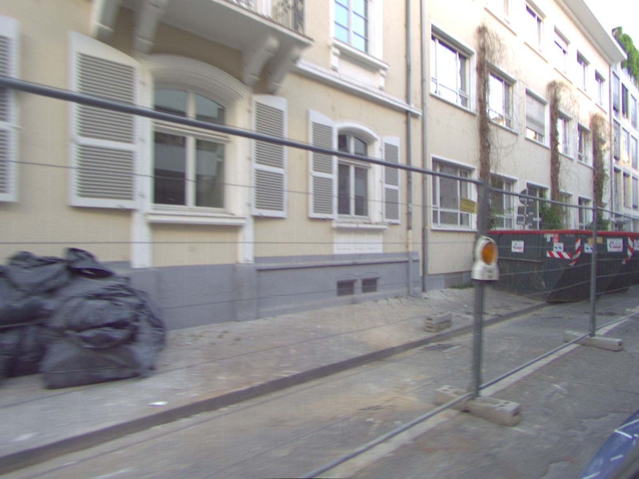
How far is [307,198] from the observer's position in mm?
8223

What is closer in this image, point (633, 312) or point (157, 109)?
point (157, 109)

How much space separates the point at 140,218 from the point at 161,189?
196 inches

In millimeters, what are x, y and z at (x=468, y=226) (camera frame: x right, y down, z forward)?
(5054, -423, 13625)

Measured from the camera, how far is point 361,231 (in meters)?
9.36

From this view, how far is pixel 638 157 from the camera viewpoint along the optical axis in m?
32.3

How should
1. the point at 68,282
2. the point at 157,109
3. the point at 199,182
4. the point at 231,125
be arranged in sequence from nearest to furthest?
the point at 157,109
the point at 231,125
the point at 68,282
the point at 199,182

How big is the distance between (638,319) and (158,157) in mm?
11545

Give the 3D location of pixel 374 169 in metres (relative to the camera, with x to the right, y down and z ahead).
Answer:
(1.36, -1.67, 9.90)

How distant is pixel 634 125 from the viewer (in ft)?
101

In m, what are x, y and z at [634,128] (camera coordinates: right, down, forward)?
(24.09, -8.18, 30.90)

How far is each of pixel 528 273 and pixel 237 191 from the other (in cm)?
839

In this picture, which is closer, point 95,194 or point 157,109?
point 157,109

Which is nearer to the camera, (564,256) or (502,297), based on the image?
(564,256)

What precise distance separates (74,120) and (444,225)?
9.97 meters

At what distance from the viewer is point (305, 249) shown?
8.15 m

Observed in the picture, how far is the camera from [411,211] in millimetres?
10624

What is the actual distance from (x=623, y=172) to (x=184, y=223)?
108 ft

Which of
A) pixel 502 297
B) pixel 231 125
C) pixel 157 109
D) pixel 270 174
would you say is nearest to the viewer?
pixel 157 109

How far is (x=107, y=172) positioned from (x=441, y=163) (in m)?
10.2

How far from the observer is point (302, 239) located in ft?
26.7

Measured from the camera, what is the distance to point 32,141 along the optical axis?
5020 mm

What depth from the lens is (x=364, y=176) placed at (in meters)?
10.1
